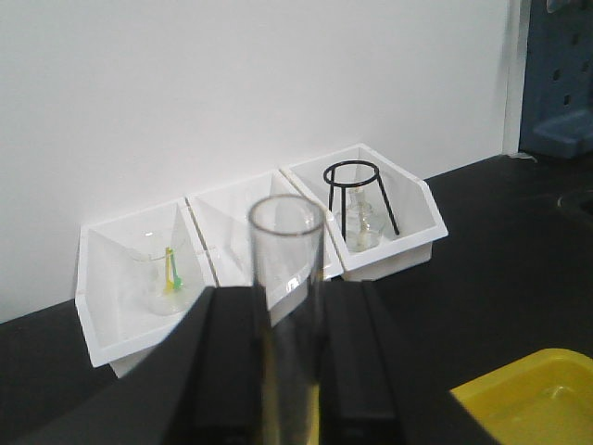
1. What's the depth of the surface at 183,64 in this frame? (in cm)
Around 63.8 centimeters.
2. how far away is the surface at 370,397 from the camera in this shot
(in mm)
Around 76 millimeters.
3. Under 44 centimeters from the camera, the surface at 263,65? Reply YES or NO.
NO.
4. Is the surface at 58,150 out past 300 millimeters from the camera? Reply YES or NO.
YES.
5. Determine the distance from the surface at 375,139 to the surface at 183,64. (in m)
Around 0.351 meters.
